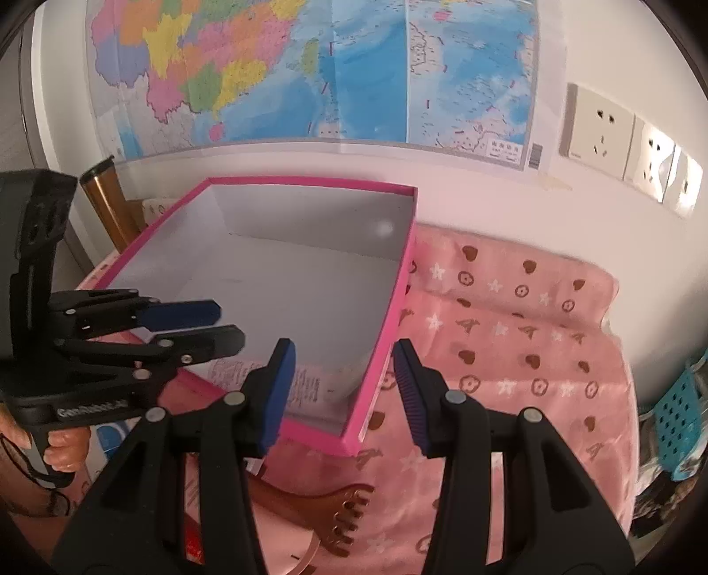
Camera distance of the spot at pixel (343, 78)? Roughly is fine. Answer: 23 cm
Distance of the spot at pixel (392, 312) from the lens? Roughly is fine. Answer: 17 cm
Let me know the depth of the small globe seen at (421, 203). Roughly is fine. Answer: Not found
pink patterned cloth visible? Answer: Yes
